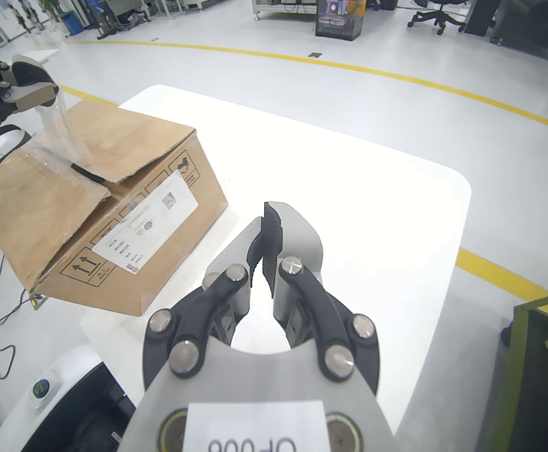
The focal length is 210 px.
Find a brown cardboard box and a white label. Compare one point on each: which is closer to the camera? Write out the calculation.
Brown cardboard box: at (65, 226), depth ≈ 20.6 cm
White label: at (134, 240), depth ≈ 25.1 cm
Depths: 20.6 < 25.1
Answer: brown cardboard box
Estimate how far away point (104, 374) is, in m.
0.55
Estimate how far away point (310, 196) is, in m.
0.39
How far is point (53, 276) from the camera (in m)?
0.19
